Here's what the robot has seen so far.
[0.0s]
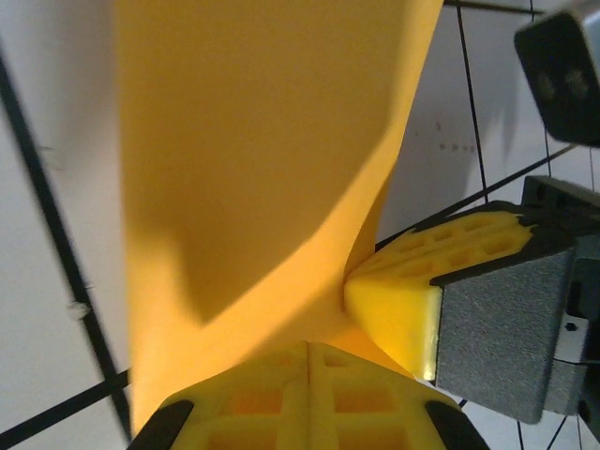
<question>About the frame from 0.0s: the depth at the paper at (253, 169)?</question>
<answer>about 11.1 cm</answer>
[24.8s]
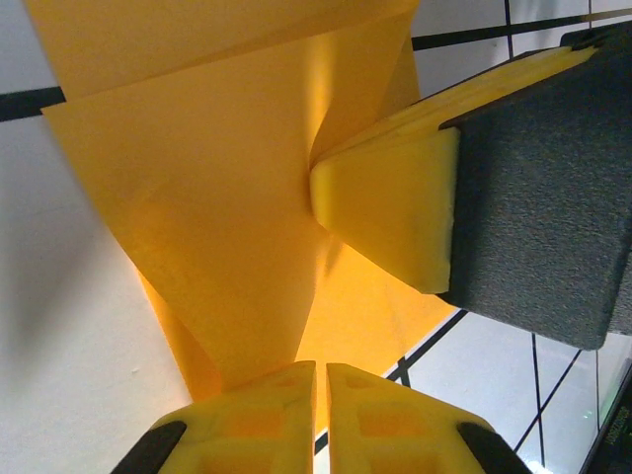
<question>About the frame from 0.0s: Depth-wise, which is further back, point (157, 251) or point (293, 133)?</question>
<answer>point (293, 133)</answer>
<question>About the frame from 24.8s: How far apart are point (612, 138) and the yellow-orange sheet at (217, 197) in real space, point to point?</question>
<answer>about 7.3 cm</answer>
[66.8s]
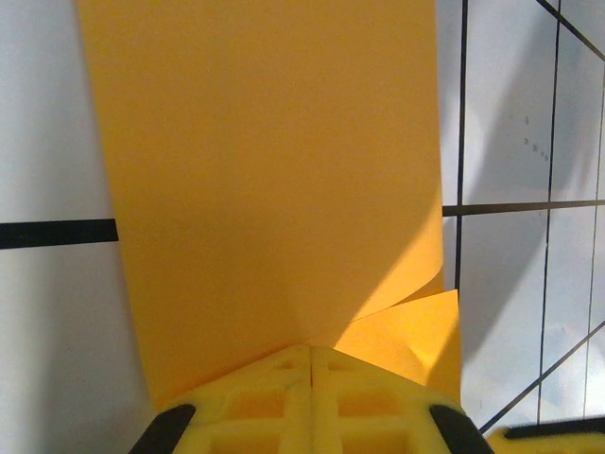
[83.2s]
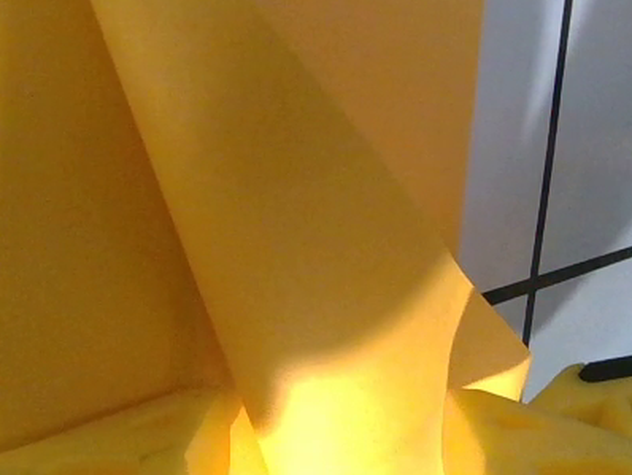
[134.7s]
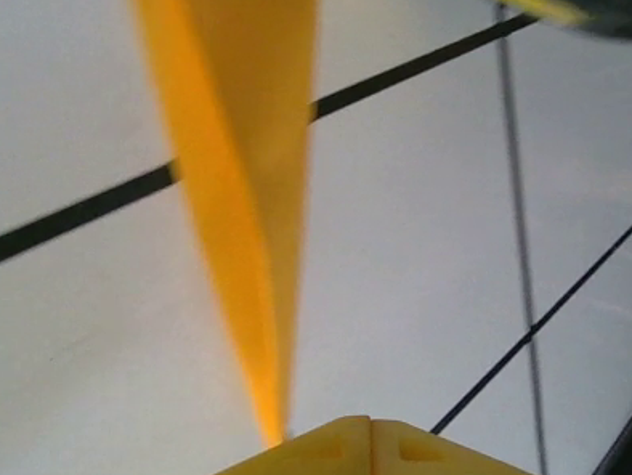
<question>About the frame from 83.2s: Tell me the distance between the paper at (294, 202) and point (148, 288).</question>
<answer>about 2.4 cm</answer>
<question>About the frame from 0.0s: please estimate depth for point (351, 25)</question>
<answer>about 13.1 cm</answer>
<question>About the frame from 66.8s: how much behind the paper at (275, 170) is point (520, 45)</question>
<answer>about 8.3 cm</answer>
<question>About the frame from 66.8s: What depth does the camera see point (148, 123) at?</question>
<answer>about 6.7 cm</answer>
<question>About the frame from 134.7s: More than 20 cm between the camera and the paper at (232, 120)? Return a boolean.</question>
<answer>false</answer>
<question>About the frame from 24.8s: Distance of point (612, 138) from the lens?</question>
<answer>about 6.3 cm</answer>
